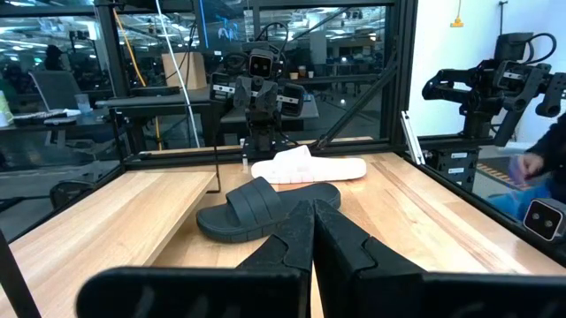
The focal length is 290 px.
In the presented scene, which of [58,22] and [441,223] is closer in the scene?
[441,223]

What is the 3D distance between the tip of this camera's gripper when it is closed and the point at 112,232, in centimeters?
36.7

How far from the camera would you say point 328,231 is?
7.8 centimetres

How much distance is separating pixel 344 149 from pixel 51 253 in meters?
0.638

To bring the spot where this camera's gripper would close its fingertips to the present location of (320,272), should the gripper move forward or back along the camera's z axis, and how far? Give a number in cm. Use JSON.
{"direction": "back", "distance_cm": 2.4}

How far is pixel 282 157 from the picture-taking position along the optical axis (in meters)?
0.646

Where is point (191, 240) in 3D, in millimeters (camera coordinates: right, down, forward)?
(-142, 119, 431)

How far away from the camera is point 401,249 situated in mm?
390

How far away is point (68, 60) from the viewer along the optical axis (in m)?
3.088

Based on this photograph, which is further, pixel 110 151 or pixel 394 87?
pixel 110 151

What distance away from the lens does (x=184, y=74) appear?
1.188 metres

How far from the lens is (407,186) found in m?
0.576

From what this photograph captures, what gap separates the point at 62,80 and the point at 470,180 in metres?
3.186

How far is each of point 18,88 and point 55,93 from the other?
3.150 feet

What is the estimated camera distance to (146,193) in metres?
0.487

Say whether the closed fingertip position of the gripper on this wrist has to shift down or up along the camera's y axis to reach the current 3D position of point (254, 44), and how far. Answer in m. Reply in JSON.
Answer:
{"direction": "up", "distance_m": 0.274}

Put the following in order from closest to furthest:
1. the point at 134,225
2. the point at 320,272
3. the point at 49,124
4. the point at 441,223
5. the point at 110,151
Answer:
the point at 320,272
the point at 134,225
the point at 441,223
the point at 49,124
the point at 110,151

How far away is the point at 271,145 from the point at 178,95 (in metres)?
0.551

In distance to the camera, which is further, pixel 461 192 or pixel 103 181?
pixel 103 181

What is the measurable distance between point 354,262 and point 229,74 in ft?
2.002

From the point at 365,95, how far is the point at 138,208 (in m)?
0.576

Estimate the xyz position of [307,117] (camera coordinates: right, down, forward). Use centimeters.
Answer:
(7.8, -15.7, 102.3)

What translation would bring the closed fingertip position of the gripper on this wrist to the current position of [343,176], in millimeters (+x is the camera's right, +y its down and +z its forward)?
(116, 12, 511)

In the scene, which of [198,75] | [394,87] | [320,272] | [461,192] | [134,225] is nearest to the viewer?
[320,272]

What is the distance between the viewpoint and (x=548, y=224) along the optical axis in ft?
1.224

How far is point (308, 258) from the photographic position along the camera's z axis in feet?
0.208

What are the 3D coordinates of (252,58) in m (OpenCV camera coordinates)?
(-0.069, -0.215, 0.594)
